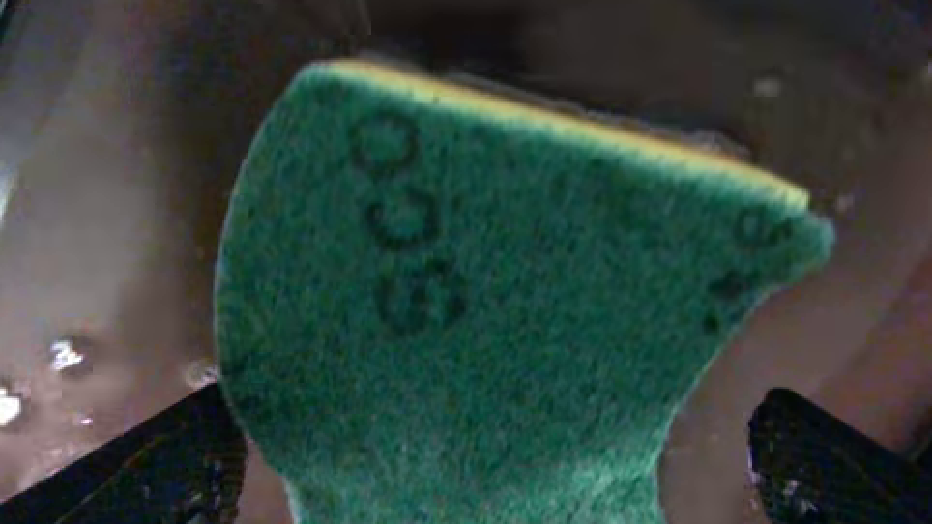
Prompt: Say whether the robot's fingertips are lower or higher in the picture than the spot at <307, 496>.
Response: higher

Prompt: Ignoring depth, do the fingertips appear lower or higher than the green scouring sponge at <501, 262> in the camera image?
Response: lower

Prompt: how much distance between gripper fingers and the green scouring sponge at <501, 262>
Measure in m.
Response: 0.03

